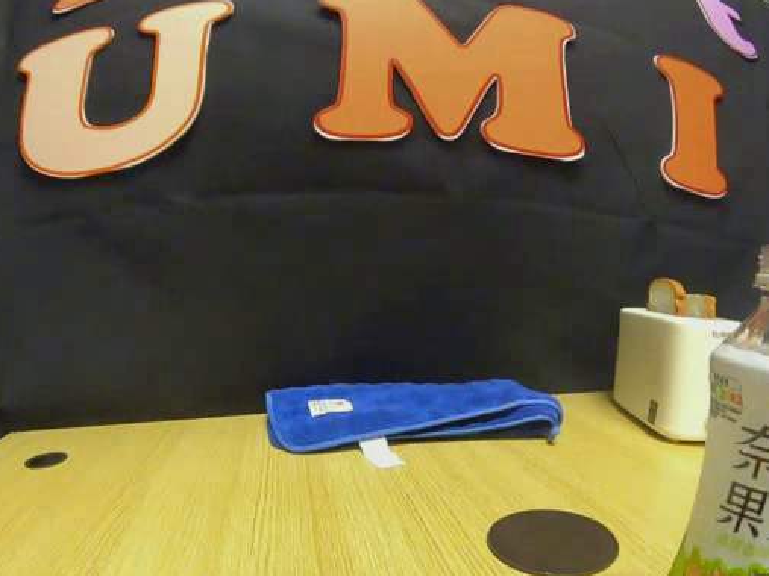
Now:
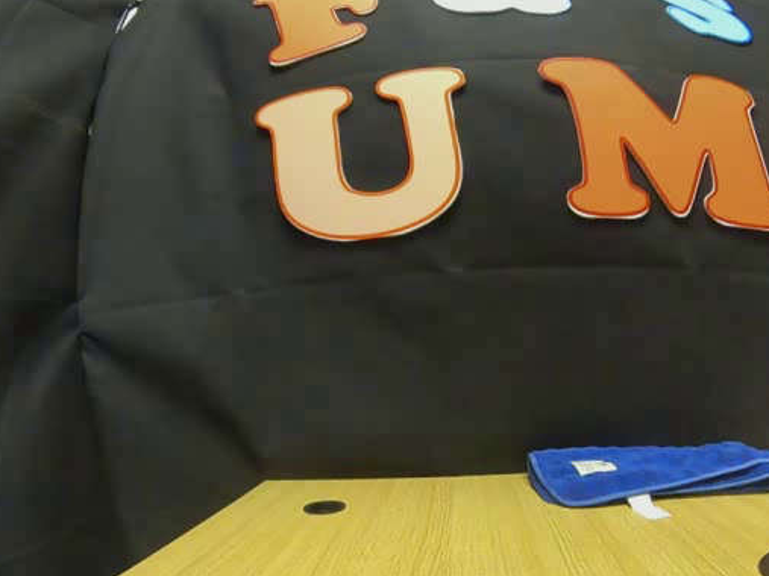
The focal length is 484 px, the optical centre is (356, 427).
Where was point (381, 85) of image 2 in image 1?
[145, 21]
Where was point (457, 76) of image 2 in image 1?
[226, 7]
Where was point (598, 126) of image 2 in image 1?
[367, 49]
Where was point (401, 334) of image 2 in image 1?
[119, 273]
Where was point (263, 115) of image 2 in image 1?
[25, 61]
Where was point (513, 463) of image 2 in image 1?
[255, 404]
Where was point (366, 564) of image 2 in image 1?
[49, 525]
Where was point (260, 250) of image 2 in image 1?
[0, 196]
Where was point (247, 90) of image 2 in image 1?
[24, 38]
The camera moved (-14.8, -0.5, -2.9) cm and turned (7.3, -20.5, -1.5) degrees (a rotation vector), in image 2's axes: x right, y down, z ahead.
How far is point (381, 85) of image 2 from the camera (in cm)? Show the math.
Match in image 1: (145, 21)
Lens distortion: too large to triangulate
Estimated depth ≈ 55.1 cm
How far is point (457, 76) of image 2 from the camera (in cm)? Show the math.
Match in image 1: (226, 7)
Lens distortion: too large to triangulate
Estimated depth ≈ 52.3 cm
